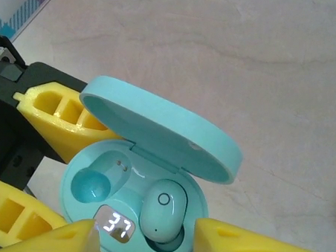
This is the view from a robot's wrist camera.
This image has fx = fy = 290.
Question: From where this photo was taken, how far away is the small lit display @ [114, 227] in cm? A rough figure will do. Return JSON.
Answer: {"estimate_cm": 10}

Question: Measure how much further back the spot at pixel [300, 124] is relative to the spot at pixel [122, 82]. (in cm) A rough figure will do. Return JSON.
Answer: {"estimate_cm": 29}

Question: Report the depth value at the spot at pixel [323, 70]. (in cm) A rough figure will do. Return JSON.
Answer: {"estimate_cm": 39}

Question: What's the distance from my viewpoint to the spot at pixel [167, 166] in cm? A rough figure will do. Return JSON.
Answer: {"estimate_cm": 11}

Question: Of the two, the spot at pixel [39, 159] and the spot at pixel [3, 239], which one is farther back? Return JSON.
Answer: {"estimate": "spot at pixel [39, 159]"}

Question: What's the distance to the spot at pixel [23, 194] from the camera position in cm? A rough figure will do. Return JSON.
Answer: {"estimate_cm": 10}

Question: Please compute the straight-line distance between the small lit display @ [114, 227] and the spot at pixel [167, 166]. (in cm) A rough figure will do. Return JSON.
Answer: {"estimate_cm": 3}

